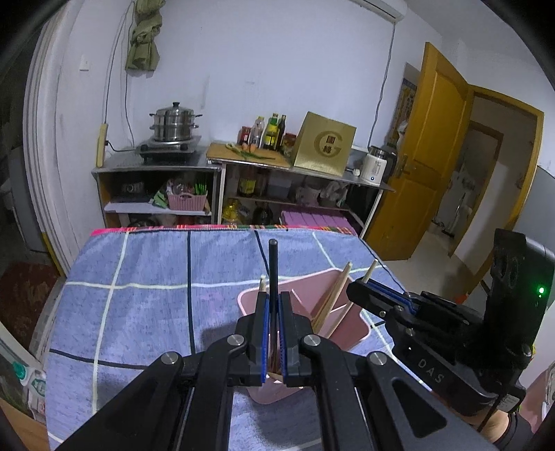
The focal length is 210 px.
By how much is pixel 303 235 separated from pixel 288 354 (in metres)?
0.499

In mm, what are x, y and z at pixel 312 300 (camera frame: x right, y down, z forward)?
(52, 81, 287)

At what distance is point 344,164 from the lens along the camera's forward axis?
1.122 metres

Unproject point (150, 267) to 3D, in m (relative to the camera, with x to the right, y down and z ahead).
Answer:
(-0.248, 0.049, 0.369)

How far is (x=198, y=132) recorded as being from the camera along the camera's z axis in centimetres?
123.9

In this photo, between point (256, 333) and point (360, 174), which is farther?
point (360, 174)

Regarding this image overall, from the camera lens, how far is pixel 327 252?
0.535m

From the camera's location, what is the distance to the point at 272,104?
4.012 feet

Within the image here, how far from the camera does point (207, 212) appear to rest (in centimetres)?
112.8

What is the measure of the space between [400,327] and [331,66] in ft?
5.429

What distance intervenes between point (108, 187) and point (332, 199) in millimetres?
1561

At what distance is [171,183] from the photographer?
1.039 m

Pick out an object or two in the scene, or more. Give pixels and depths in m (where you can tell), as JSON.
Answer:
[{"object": "pink utensil holder", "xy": [308, 291], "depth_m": 0.270}, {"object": "steamer pot", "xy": [174, 121], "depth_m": 0.906}, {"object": "black chopstick", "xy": [272, 263]}, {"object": "gold bag", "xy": [326, 144], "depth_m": 1.020}, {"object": "blue checked tablecloth", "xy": [145, 277], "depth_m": 0.349}, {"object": "open yellow door", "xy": [430, 156], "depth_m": 1.235}]

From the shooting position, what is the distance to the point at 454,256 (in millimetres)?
2354

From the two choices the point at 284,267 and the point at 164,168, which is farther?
the point at 164,168

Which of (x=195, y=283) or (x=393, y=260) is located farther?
(x=393, y=260)

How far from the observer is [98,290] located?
0.291 m

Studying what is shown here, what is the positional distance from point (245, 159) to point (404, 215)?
4.422 ft
